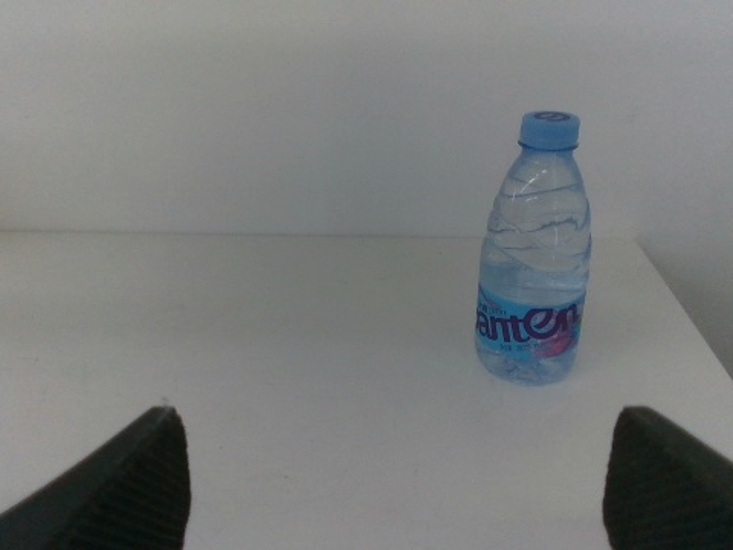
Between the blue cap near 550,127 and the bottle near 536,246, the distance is 6.9 centimeters.
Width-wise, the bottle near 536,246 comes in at 6.3 centimeters.
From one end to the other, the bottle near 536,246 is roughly 16.9 centimeters.
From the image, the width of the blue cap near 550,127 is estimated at 3.0 centimeters.
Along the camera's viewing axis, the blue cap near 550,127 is 37.9 centimeters out.
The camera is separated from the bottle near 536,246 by 40.4 centimeters.
